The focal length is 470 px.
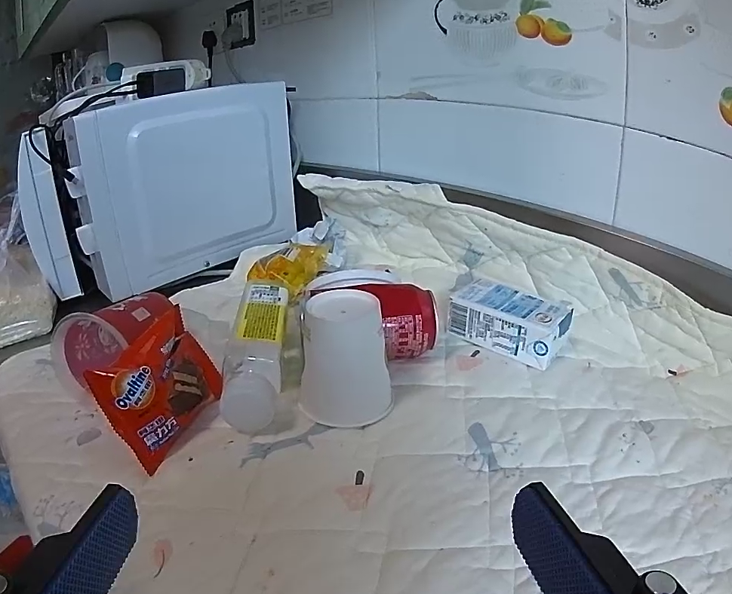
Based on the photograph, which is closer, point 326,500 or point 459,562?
point 459,562

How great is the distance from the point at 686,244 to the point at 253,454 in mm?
444

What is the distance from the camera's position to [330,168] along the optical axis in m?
0.676

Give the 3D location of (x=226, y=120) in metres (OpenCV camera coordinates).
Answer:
(-0.171, -0.230, 0.547)

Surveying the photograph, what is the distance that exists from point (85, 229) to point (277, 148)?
11.00 inches

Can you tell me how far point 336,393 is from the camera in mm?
324

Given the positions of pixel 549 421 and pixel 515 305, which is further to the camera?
pixel 515 305

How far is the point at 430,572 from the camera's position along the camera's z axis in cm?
22.0

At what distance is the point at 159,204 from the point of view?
1.698ft

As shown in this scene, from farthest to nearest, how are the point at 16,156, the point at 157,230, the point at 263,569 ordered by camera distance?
the point at 16,156, the point at 157,230, the point at 263,569

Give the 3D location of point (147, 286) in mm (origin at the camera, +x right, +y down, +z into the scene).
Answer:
(-272, -19, 538)

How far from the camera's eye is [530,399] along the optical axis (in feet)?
1.185

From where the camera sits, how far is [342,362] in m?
0.317

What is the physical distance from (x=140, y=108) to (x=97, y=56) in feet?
1.620

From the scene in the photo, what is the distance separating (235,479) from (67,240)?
437 millimetres

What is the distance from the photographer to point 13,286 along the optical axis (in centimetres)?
46.0

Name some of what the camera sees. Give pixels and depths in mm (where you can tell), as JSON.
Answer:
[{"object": "milk carton", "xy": [511, 324], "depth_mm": 400}, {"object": "quilted cloth", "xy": [586, 448], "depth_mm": 306}, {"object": "Ovaltine packet", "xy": [152, 388], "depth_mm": 292}, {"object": "red can", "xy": [405, 320], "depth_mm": 380}, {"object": "white cup", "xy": [345, 362], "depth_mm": 317}, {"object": "clear bottle", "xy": [258, 358]}]

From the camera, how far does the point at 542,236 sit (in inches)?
17.96
